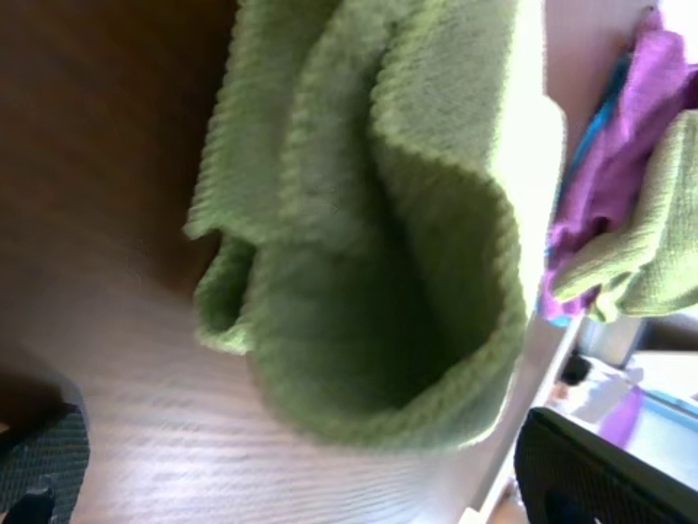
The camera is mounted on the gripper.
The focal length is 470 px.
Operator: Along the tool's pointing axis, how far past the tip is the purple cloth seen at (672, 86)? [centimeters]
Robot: ~31.3 cm
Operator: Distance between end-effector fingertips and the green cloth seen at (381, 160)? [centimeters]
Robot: ~5.6 cm
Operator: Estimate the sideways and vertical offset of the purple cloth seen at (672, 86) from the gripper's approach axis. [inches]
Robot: Right 11.4 in / up 1.4 in
